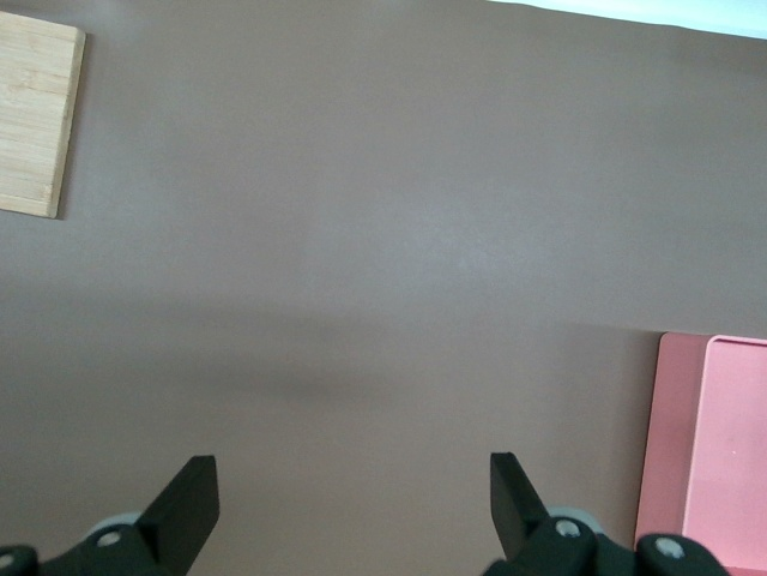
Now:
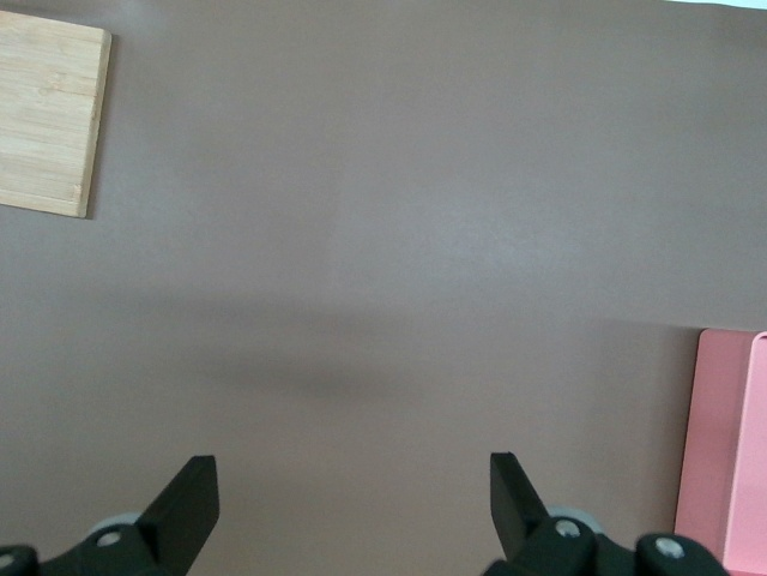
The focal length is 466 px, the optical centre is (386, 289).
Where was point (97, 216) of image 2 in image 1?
[68, 217]
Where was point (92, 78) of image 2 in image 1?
[65, 77]
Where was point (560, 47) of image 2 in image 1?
[530, 61]
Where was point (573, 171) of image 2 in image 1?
[542, 180]
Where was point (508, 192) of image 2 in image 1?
[481, 199]
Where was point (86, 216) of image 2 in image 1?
[57, 216]
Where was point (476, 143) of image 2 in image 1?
[450, 151]
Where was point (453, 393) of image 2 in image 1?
[426, 394]
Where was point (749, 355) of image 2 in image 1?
[704, 357]
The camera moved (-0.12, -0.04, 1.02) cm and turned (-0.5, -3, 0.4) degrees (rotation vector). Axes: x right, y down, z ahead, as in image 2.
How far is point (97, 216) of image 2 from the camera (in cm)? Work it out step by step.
Same point in image 1: (68, 217)
Lens distortion: small
Corrected for the turn = (68, 217) rotated by (0.5, 3, -0.4) degrees = (102, 217)
Shift in x = 102 - 97 = 5 px, too small to triangulate
Estimated depth: about 60.1 cm
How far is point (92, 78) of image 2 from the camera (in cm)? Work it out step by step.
Same point in image 1: (65, 77)
Lens distortion: small
Corrected for the turn = (65, 77) rotated by (0.5, 3, -0.4) degrees = (97, 81)
Shift in x = 97 - 92 = 5 px, too small to triangulate
Estimated depth: about 58.1 cm
